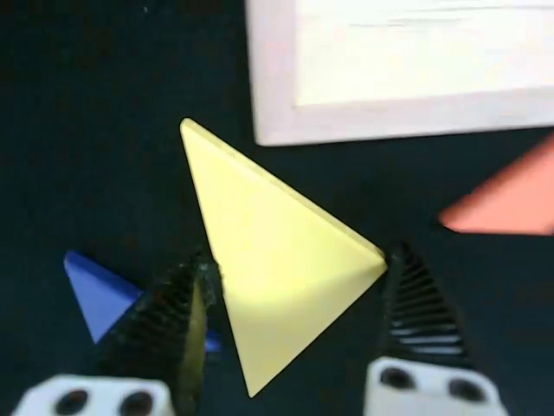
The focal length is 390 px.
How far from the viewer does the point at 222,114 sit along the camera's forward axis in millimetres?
116

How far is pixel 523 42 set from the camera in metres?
0.112

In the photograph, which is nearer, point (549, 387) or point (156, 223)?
point (156, 223)

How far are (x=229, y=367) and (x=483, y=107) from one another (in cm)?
13.4

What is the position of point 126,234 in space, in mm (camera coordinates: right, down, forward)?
(-48, 11, 131)

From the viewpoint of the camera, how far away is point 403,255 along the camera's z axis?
4.52 inches

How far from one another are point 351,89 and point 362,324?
0.091 m

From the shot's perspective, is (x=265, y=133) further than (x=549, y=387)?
No

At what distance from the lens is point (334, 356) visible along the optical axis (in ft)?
0.538

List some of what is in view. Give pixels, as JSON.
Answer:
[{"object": "yellow triangle", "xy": [277, 261]}]

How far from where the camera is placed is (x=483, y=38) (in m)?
0.111

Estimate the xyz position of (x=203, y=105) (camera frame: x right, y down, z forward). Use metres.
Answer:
(-0.020, -0.028, 0.114)

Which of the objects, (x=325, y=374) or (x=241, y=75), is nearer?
(x=241, y=75)

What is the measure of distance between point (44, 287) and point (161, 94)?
8.1 centimetres

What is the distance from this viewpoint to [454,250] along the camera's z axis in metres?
0.145

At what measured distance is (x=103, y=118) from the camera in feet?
0.373

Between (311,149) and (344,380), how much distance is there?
4.25 inches

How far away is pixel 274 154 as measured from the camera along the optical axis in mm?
122
